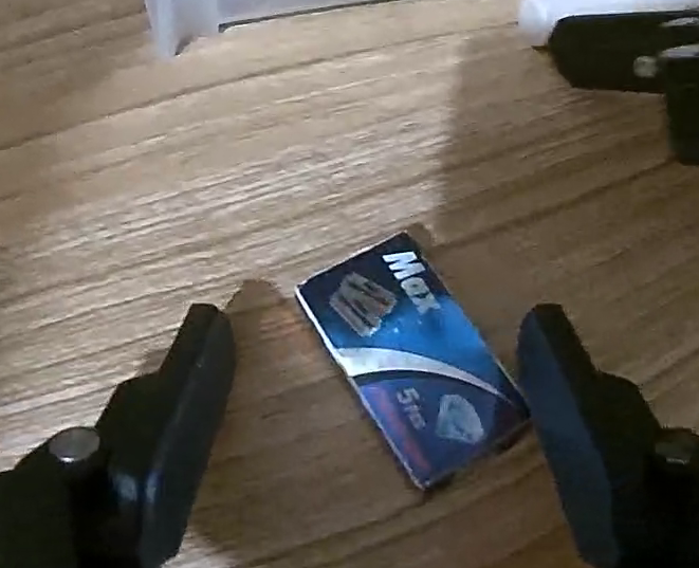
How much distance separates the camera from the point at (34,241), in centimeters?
14.2 cm

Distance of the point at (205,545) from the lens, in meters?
0.116 m

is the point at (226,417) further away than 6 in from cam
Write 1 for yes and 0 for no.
0

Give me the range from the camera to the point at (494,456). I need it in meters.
0.125 m

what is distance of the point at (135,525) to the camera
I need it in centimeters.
7.3 cm

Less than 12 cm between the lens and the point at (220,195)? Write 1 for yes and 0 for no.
0

